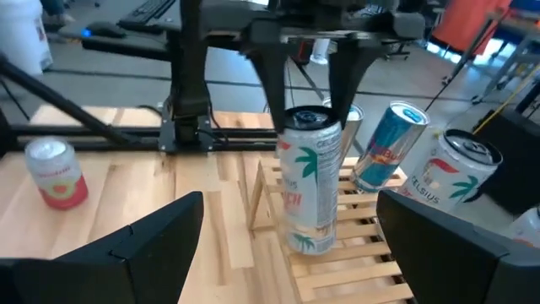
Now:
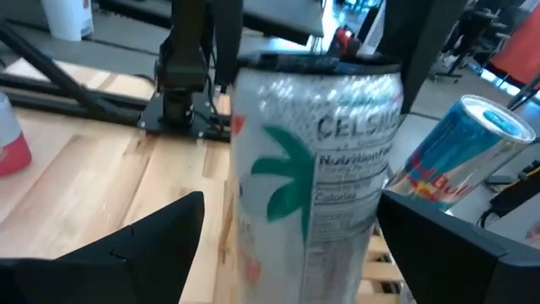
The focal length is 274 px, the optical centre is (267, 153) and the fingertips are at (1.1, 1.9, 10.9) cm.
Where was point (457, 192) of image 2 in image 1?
[397, 158]
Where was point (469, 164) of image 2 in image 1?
[400, 140]
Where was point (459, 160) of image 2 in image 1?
[394, 139]
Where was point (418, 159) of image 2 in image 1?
[373, 142]
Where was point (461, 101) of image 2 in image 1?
[390, 105]
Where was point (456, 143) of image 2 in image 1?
[390, 130]
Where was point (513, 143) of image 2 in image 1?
[418, 126]
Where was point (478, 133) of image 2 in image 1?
[400, 123]
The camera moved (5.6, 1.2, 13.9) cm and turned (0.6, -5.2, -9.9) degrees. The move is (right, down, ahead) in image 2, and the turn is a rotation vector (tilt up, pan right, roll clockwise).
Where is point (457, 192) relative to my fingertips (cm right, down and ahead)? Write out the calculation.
Same point in image 1: (397, 158)
Lens distortion: small
Corrected for the turn = (397, 158) rotated by (-0.6, 5.2, 9.9) degrees = (426, 187)
Shift in x = 426 - 457 = -31 px
Pixels from centre = 426 - 267 = 159 px
Depth = (focal length × move right - pixels from centre × move ahead) / shift = (274 × 5.6 - 159 × 13.9) / (-31) = (1534.4 - 2210.1) / (-31) = -675.7 / (-31) = 21.8 cm
Right of the camera ≈ 15.3 cm
Down from the camera ≈ 3.2 cm
From the fingertips = (right, down, depth) - fingertips = (15.3, 3.2, 21.8) - (1.1, 1.9, 10.9) = (14.2, 1.3, 10.9) cm
Between the fingers? no
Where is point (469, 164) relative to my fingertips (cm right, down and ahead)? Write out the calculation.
Same point in image 1: (400, 140)
Lens distortion: small
Corrected for the turn = (400, 140) rotated by (-0.6, 5.2, 9.9) degrees = (432, 169)
Shift in x = 432 - 469 = -37 px
Pixels from centre = 432 - 267 = 165 px
Depth = (focal length × move right - pixels from centre × move ahead) / shift = (274 × 5.6 - 165 × 13.9) / (-37) = (1534.4 - 2293.5) / (-37) = -759.1 / (-37) = 20.5 cm
Right of the camera ≈ 15.3 cm
Down from the camera ≈ 0.8 cm
From the fingertips = (right, down, depth) - fingertips = (15.3, 0.8, 20.5) - (1.1, 1.9, 10.9) = (14.2, -1.1, 9.6) cm
Between the fingers? no
